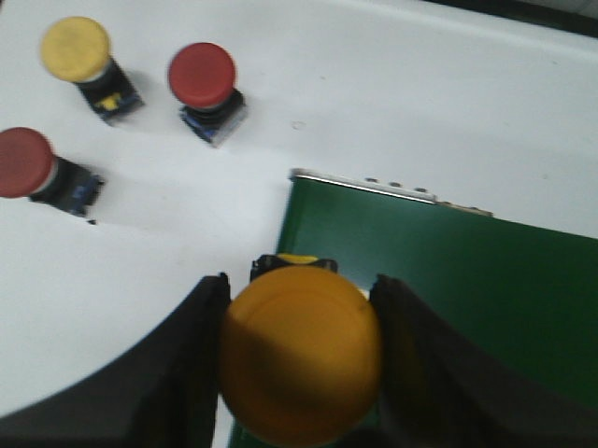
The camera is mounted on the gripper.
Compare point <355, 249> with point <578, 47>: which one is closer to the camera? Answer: point <355, 249>
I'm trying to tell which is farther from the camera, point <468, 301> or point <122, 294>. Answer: point <122, 294>
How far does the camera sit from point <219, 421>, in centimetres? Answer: 29.1
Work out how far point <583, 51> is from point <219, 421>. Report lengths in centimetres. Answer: 37.1
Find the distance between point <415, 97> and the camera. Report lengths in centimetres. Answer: 33.6
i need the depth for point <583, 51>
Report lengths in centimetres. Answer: 34.9
